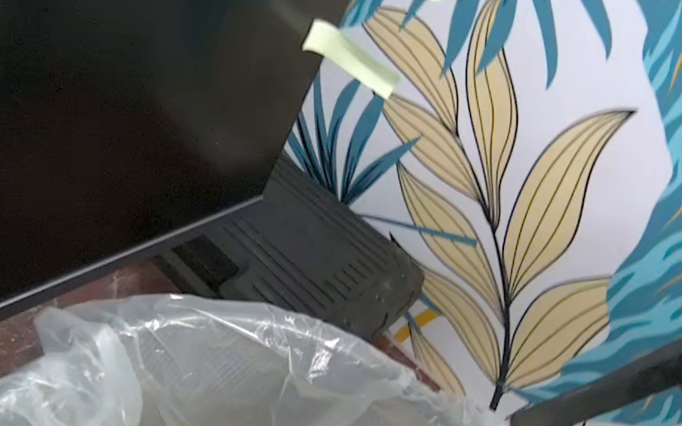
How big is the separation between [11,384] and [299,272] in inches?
17.14

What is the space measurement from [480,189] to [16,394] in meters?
0.572

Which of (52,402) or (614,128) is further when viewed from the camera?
(614,128)

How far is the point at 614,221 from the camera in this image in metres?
0.599

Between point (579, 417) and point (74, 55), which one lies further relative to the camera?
point (74, 55)

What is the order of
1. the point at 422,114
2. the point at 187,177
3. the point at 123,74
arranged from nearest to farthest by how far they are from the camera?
1. the point at 123,74
2. the point at 187,177
3. the point at 422,114

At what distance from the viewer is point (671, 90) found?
550mm

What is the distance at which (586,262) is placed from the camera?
0.622 metres

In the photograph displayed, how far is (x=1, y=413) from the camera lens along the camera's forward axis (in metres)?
0.159

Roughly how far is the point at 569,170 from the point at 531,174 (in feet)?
0.124

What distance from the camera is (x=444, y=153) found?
26.70 inches

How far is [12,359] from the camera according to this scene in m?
0.450

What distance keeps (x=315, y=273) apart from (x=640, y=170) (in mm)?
328

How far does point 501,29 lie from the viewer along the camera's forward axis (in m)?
0.616

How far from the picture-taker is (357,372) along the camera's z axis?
0.812 feet

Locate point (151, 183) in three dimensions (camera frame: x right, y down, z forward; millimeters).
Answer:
(-123, -17, 337)

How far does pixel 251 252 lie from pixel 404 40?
29.9cm

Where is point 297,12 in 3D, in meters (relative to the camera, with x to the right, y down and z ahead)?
(-0.030, -0.117, 0.352)

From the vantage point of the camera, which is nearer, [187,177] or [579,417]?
[579,417]

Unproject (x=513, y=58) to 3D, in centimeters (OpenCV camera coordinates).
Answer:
(17.2, -14.7, 61.6)

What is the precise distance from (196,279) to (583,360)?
439 mm

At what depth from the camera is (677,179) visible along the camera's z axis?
563 millimetres

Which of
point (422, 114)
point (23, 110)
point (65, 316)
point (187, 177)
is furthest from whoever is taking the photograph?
point (422, 114)
